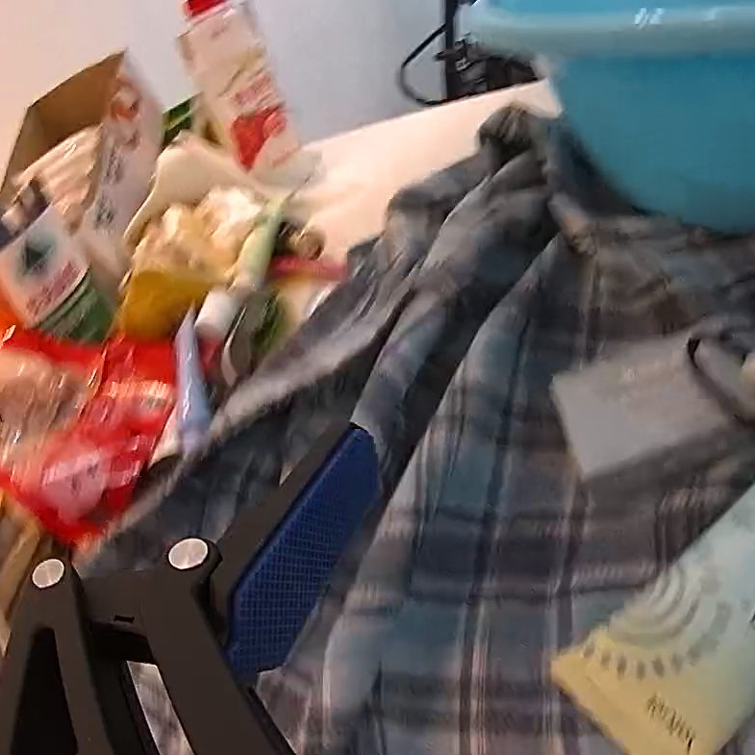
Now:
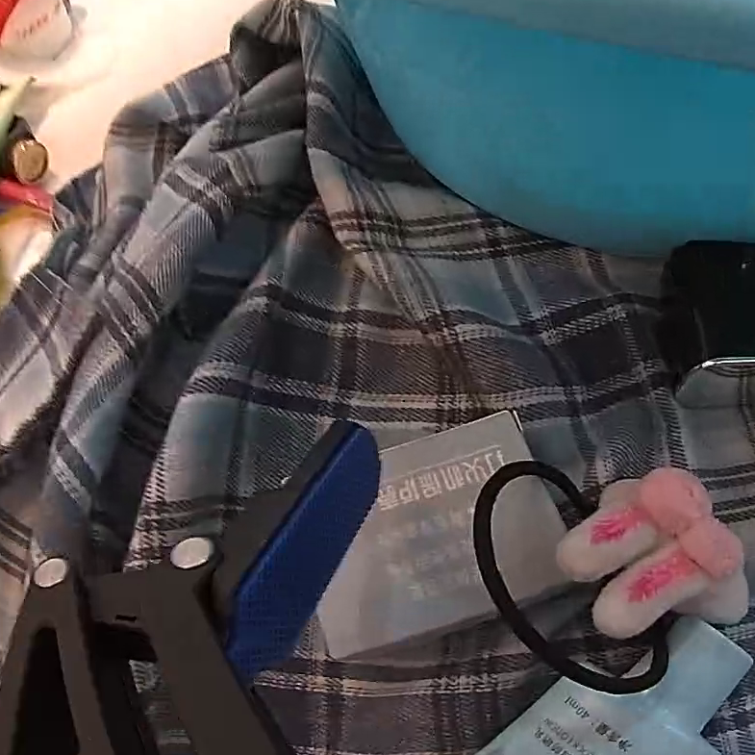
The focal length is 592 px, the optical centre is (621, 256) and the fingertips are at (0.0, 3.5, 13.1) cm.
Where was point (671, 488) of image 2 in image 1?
out of view
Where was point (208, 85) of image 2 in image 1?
[463, 173]
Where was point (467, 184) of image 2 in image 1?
[666, 202]
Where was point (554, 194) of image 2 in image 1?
[723, 195]
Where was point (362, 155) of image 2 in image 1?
[588, 198]
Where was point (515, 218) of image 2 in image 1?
[703, 221]
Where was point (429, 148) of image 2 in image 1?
[636, 182]
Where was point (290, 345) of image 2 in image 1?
[552, 313]
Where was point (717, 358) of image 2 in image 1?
out of view
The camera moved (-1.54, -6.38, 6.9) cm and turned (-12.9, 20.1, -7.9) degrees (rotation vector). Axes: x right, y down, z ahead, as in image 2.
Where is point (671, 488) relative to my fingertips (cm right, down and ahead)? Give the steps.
In image 1: out of view, so can't triangulate
Estimated depth ≈ 12.1 cm
Right of the camera ≈ 1.1 cm
Down from the camera ≈ 5.0 cm
Offset = (right, down, depth) - fingertips = (1.1, 5.0, 12.1) - (0.0, 3.5, 13.1) = (1.1, 1.5, -1.0) cm
Between the fingers? maybe
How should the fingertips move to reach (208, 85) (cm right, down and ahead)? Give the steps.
In image 1: (463, 173)
Lens distortion: too large to triangulate
Estimated depth ≈ 18.8 cm
Right of the camera ≈ -16.6 cm
Down from the camera ≈ -6.9 cm
Offset = (right, down, depth) - fingertips = (-16.6, -6.9, 18.8) - (0.0, 3.5, 13.1) = (-16.6, -10.4, 5.7) cm
Between the fingers? no
